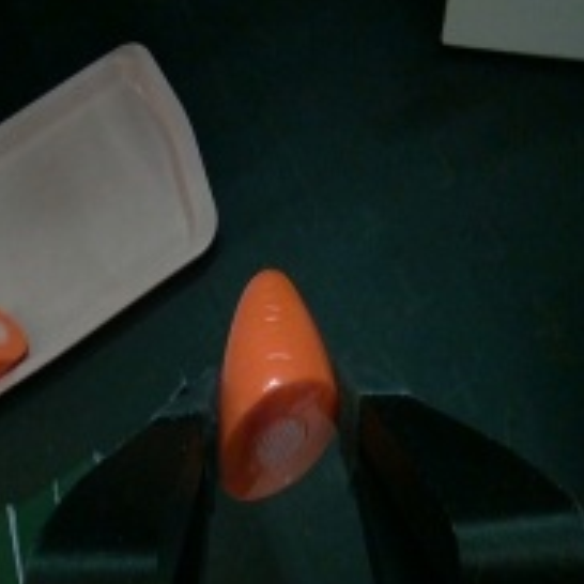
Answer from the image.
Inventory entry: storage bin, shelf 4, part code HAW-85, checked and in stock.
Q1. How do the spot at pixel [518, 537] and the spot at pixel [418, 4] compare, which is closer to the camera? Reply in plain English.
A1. Of the spot at pixel [418, 4] and the spot at pixel [518, 537], the one nearer the lens is the spot at pixel [518, 537].

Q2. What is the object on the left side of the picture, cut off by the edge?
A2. A pale tray with rounded corners

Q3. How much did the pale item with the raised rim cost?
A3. The photo doesn't show its price, so I can't tell.

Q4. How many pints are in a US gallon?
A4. Eight pints

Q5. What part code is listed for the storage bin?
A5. The part code listed for the storage bin is HAW-85.

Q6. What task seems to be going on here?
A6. A gripper seems to be picking up or moving a toy carrot.

